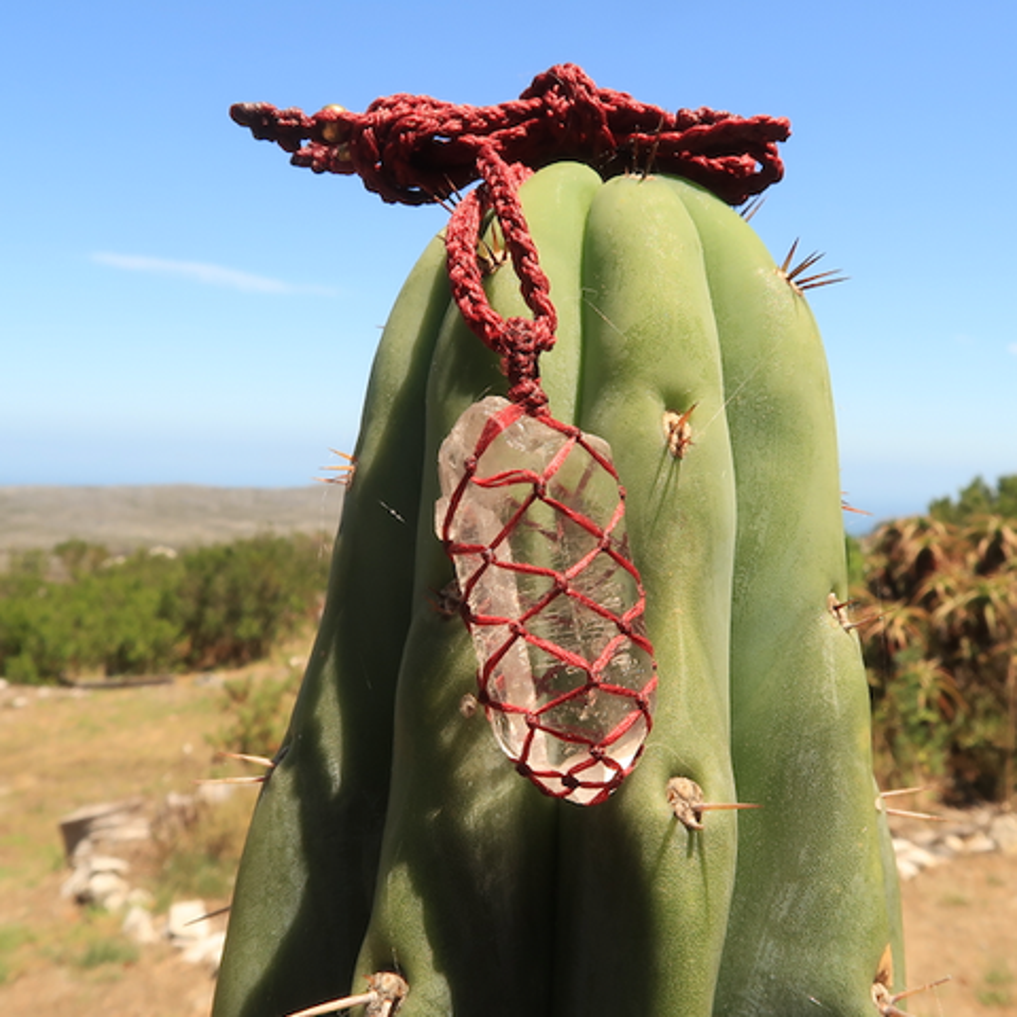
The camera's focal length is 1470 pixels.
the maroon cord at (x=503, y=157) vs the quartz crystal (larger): maroon cord
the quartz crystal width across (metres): 0.023
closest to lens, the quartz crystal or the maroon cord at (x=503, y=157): quartz crystal
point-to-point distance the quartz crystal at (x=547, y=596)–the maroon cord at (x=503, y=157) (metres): 0.088
